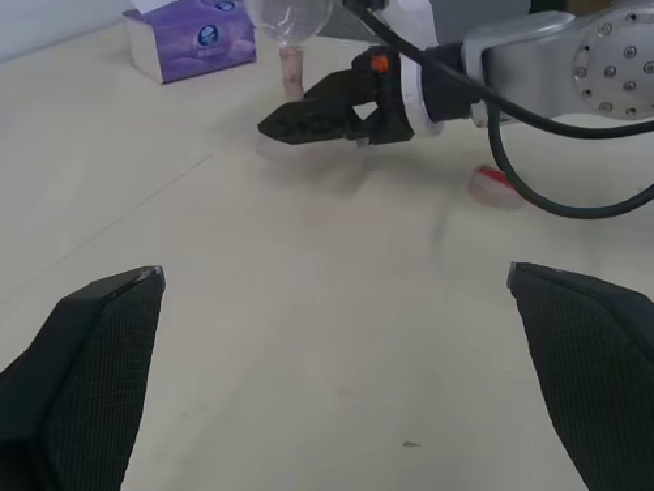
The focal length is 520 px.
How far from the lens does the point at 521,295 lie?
10.3 cm

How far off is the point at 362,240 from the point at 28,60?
0.53 metres

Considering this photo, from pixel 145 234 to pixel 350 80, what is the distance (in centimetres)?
16.2

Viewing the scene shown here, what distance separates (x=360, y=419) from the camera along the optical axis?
0.709 feet

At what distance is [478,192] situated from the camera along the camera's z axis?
35.6 centimetres

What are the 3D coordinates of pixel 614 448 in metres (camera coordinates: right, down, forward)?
(0.040, 0.028, 0.074)

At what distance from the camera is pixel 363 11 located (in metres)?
0.30

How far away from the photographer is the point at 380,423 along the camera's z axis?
0.705 ft

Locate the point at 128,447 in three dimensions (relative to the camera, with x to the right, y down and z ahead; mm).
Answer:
(-31, 32, 80)

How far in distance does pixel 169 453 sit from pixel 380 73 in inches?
9.39

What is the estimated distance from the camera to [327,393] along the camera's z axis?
0.23m

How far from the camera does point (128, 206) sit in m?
0.34

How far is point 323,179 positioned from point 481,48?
137 millimetres

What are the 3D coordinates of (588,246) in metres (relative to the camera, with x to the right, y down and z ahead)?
(0.152, 0.000, 0.308)

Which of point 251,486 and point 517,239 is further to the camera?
point 517,239

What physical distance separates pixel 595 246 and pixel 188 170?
278mm

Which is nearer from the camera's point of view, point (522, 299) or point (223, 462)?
point (522, 299)

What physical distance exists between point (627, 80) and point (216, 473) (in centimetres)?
26.0

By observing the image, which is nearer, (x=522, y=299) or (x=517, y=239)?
(x=522, y=299)

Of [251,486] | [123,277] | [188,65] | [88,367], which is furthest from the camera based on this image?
[188,65]

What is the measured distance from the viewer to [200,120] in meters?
0.46

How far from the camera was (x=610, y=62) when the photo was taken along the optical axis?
25.7 cm

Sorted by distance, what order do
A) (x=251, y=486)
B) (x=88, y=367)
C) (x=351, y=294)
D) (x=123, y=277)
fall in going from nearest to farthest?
(x=88, y=367)
(x=123, y=277)
(x=251, y=486)
(x=351, y=294)
